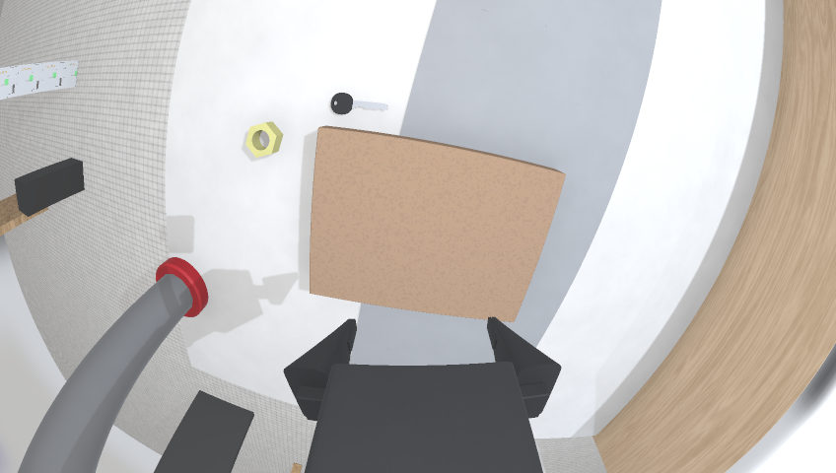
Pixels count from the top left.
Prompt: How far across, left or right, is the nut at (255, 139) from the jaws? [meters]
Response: 0.167 m to the left to line up with the nut at (255, 139).

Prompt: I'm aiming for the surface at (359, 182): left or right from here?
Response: Left, no doubt.

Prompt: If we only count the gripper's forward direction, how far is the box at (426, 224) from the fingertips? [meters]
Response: Approximately 0.162 m.

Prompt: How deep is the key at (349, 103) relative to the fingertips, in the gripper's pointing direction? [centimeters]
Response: 19.0 cm forward.

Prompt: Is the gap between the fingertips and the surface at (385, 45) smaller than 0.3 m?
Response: Yes

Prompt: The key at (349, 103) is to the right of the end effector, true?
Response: No

